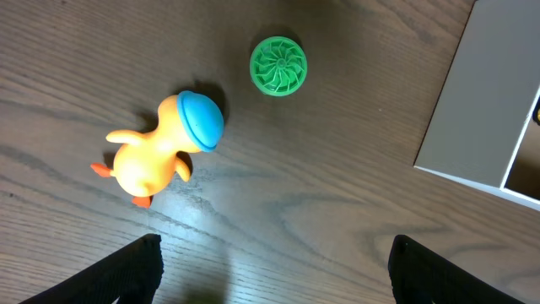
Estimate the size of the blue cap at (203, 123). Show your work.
True span ≈ 5.0 cm
Endpoints: (187, 90), (215, 146)
Span in pixels = √((215 − 187)² + (146 − 90)²) = 63 px
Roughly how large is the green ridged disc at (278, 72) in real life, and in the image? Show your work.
True span ≈ 5.1 cm
Endpoints: (278, 36), (278, 96)
Span in pixels = 96 − 36 = 60 px
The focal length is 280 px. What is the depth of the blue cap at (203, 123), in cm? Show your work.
Depth = focal length × true span / span in pixels = 280 × 5.0 / 63 = 22.2 cm
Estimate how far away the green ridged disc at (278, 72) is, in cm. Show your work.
Depth = focal length × true span / span in pixels = 280 × 5.1 / 60 = 23.8 cm
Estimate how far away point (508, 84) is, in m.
0.22
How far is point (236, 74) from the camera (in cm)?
26.1
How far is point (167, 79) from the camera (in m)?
0.25
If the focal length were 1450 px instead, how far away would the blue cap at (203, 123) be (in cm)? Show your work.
Depth = focal length × true span / span in pixels = 1450 × 5.0 / 63 = 115.1 cm
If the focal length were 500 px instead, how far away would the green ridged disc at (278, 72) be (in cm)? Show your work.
Depth = focal length × true span / span in pixels = 500 × 5.1 / 60 = 42.5 cm
